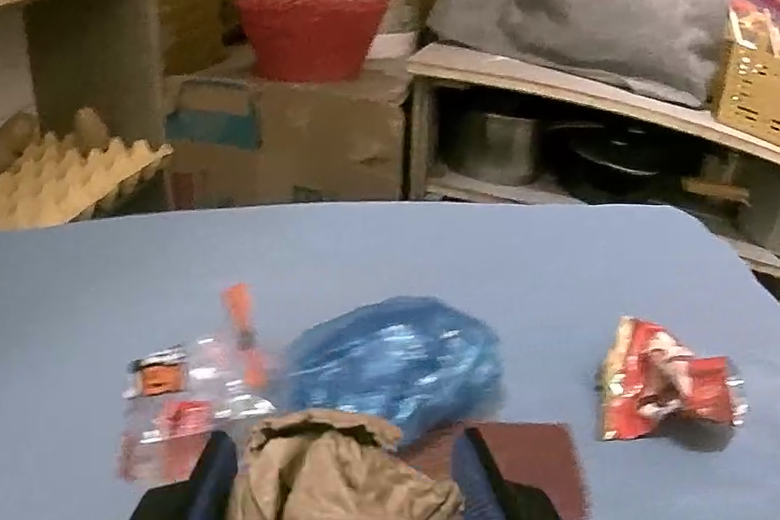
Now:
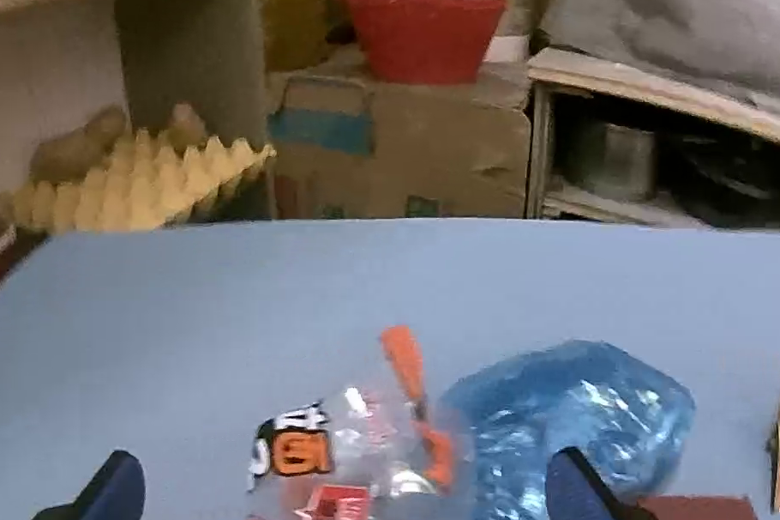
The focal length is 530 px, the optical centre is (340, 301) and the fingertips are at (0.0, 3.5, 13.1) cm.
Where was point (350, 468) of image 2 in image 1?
[197, 388]
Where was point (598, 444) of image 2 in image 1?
[403, 371]
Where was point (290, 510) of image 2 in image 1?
[151, 420]
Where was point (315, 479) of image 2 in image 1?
[170, 396]
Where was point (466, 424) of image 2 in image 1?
[297, 360]
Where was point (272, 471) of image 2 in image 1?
[140, 394]
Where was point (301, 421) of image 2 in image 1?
[163, 358]
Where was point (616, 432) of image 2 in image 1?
[419, 362]
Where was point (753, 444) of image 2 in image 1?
[580, 384]
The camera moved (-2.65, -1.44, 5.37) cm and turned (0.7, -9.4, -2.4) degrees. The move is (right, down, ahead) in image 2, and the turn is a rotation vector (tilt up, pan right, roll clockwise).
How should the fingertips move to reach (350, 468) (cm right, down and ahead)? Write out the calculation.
Match in image 1: (197, 388)
Lens distortion: small
Without the rotation = (197, 388) rotated by (-0.7, 9.4, 2.4) degrees = (283, 388)
Parallax in y = 388 - 468 = -80 px
Pixels from centre = 388 - 301 = 87 px
Depth = (focal length × move down - pixels from centre × move ahead) / parallax = (530 × (-1.44) - 87 × 5.37) / (-80) = (-763.2 - 467.19) / (-80) = -1230.39 / (-80) = 15.4 cm
Right of the camera = (x - centre x) × depth / focal length = (350 - 340) × 15.4 / 530 = 0.3 cm
Down from the camera = (y - centre y) × depth / focal length = (468 - 301) × 15.4 / 530 = 4.9 cm
Offset = (right, down, depth) - fingertips = (0.3, 4.9, 15.4) - (0.0, 3.5, 13.1) = (0.3, 1.4, 2.3) cm
Between the fingers? no
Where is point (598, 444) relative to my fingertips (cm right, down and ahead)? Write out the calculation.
Match in image 1: (403, 371)
Lens distortion: too large to triangulate
Estimated depth ≈ 15.9 cm
Right of the camera ≈ 8.7 cm
Down from the camera ≈ 4.8 cm
Offset = (right, down, depth) - fingertips = (8.7, 4.8, 15.9) - (0.0, 3.5, 13.1) = (8.7, 1.3, 2.8) cm
Between the fingers? no
